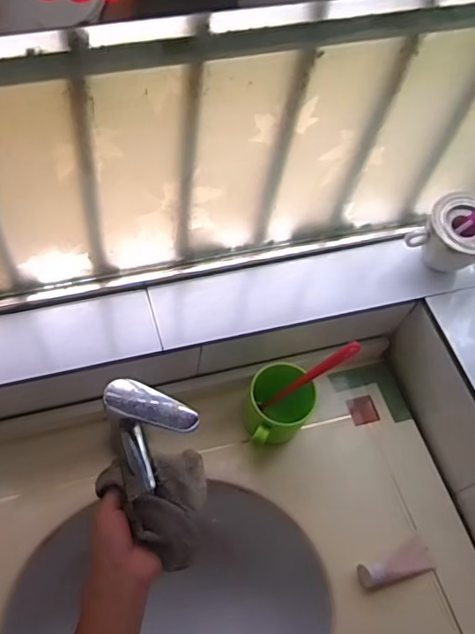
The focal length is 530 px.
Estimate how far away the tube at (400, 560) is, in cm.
64.7
